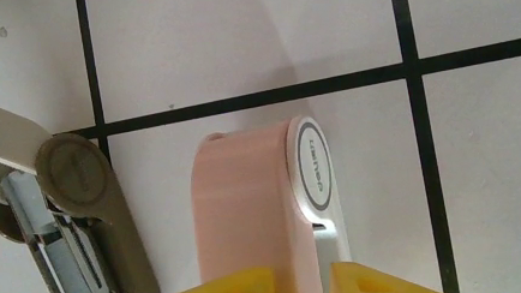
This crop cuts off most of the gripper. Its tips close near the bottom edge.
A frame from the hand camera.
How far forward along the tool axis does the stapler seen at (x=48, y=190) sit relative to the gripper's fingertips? 3.8 cm ahead.
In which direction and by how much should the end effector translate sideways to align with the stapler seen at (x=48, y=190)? Looks like 6.8 cm left.
